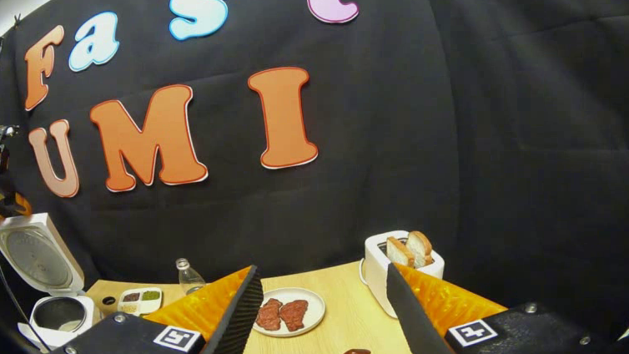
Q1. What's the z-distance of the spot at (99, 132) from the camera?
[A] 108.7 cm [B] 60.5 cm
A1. B

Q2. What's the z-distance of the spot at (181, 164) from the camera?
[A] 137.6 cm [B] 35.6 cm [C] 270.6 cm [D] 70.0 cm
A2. D

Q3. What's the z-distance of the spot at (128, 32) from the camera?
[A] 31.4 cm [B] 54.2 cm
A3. B

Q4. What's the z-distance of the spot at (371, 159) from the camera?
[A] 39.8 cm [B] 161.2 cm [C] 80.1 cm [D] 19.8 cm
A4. C

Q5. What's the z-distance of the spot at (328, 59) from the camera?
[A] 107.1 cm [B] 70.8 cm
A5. B

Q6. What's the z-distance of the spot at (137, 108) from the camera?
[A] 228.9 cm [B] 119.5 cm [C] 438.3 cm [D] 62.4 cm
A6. D

